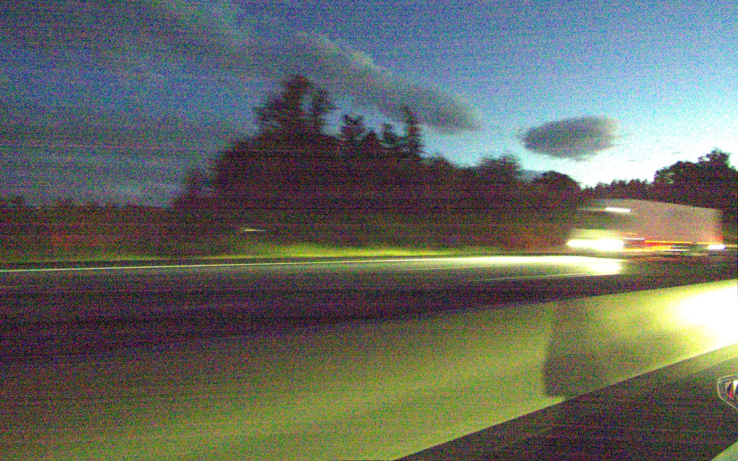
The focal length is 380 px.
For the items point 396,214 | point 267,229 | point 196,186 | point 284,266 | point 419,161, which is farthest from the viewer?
point 419,161

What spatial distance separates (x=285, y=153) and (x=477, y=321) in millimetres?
46797

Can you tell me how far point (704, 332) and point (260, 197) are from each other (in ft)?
109

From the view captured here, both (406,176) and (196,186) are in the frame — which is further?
(406,176)

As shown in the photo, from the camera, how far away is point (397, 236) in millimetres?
30255

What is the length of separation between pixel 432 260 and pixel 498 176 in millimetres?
48497

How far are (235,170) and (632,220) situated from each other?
39.5 meters

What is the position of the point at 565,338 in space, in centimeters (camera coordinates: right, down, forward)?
(187, 98, 367)

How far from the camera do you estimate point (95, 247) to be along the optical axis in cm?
1998

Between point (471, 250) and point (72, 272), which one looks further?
point (471, 250)

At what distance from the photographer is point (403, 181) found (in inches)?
2082

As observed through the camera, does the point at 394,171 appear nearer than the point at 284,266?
No

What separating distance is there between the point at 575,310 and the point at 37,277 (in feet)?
44.4

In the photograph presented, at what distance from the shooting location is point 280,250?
20965 millimetres

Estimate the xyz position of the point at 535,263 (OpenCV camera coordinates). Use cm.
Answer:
(868, 155, 2003)

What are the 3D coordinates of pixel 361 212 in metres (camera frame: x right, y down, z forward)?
(-1.07, -1.99, 37.28)

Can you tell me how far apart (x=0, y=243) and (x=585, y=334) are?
82.6 ft

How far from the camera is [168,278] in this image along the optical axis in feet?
37.3

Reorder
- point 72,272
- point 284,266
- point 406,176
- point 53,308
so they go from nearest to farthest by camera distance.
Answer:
point 53,308, point 72,272, point 284,266, point 406,176

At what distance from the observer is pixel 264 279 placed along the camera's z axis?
1176 centimetres

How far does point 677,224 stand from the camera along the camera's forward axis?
30430 mm

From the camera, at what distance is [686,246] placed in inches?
1230

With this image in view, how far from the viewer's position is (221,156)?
4673 cm
